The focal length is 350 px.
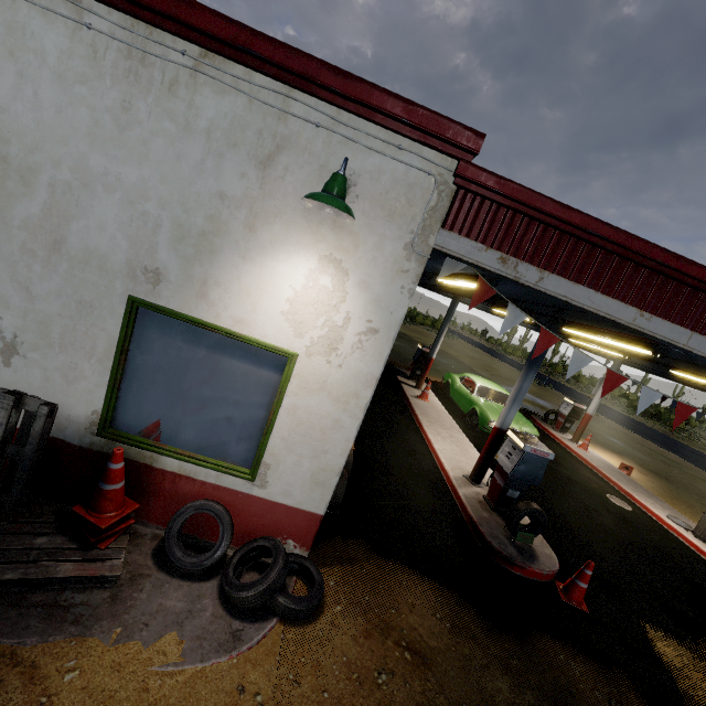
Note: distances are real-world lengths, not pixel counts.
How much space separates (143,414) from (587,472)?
45.5ft

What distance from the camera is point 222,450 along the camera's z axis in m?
3.95

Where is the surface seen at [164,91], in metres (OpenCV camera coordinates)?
(-1.63, -2.28, 3.07)

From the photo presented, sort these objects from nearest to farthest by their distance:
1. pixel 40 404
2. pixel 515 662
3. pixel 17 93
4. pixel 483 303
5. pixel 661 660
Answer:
pixel 17 93 → pixel 40 404 → pixel 515 662 → pixel 661 660 → pixel 483 303

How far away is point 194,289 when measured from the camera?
3.47 m

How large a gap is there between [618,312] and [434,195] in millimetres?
2311

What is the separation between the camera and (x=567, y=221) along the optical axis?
11.1 feet

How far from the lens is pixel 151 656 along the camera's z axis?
2932mm

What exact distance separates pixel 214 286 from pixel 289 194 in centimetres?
114

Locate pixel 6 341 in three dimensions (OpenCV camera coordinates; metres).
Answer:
(-3.45, -0.12, 3.51)

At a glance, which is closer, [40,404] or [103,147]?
[103,147]

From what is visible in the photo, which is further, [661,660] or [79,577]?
[661,660]

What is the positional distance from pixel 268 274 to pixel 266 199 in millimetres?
686

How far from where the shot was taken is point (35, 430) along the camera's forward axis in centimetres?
355

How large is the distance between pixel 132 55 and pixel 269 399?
329cm

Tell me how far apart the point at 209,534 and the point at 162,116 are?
4332 millimetres

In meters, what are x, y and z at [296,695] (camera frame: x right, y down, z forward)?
(-0.49, 2.96, 3.05)

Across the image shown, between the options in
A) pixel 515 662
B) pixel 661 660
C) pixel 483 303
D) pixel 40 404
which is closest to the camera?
pixel 40 404

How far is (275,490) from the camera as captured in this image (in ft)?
13.2

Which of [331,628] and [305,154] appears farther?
[331,628]

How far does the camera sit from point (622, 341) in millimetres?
7711

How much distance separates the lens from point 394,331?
12.0 ft

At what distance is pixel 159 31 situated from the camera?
9.72 ft
